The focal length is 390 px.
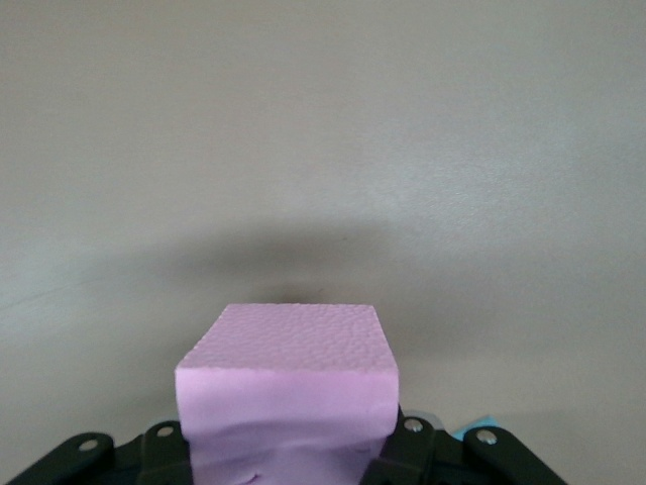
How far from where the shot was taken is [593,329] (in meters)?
0.241

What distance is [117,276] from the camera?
0.257 meters

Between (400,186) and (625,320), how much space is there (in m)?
0.162

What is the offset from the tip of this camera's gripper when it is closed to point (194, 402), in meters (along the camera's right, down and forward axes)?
(-0.024, -0.018, -0.062)

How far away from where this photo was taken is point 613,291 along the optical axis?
23.9cm

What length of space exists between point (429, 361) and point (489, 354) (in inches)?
1.48

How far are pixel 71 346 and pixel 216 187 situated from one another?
146 mm

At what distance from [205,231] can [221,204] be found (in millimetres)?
21

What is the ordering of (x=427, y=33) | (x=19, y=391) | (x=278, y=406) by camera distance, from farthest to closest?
(x=19, y=391), (x=427, y=33), (x=278, y=406)

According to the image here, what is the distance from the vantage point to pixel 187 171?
252 mm

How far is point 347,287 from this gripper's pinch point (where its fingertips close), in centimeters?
9.4

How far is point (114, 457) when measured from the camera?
10.6 centimetres

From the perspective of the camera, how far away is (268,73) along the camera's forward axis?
24.7 cm

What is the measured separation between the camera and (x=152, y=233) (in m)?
0.255

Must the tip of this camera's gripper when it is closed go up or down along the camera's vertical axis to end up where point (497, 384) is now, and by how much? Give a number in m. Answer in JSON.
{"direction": "down", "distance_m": 0.029}

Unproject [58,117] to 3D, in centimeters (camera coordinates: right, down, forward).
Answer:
(-17.7, -8.4, 25.6)

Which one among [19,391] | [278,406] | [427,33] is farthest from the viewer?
[19,391]

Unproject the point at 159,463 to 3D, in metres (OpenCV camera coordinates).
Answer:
(-0.040, 0.053, 0.094)

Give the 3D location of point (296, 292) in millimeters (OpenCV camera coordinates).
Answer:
(-19, 31, 251)

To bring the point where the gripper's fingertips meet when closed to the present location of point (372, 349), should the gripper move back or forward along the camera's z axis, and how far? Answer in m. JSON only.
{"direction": "back", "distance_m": 0.049}

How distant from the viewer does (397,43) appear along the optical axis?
9.50 inches

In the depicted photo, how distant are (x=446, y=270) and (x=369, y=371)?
0.158 m

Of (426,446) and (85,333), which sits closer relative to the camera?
(426,446)

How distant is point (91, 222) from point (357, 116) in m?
0.188

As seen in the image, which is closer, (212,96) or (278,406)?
(278,406)

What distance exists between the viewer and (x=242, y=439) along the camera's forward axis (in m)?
0.104

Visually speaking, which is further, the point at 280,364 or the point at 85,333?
the point at 85,333
